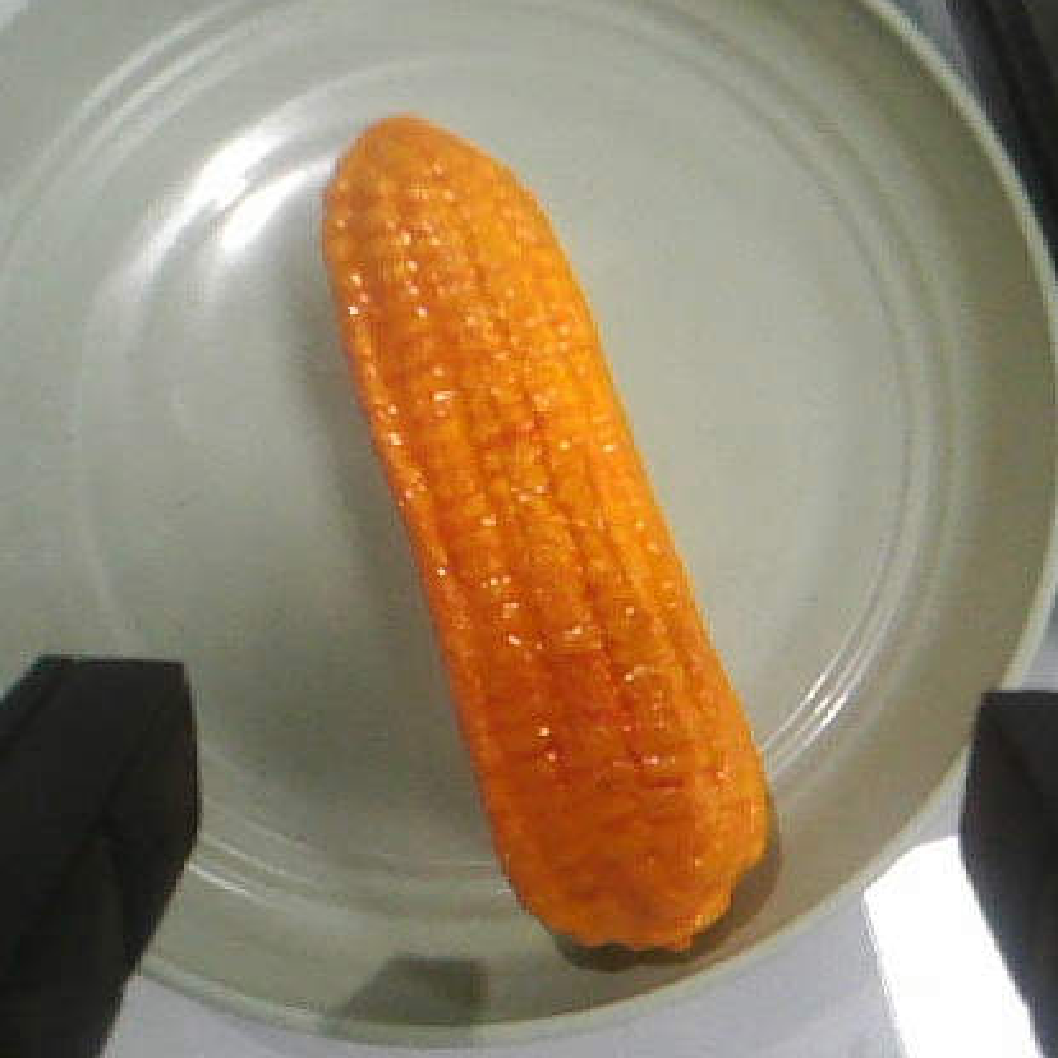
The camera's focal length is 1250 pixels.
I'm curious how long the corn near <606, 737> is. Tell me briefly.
I'd guess 13.4 cm.
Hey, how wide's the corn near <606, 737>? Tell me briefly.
Somewhere near 3.6 cm.
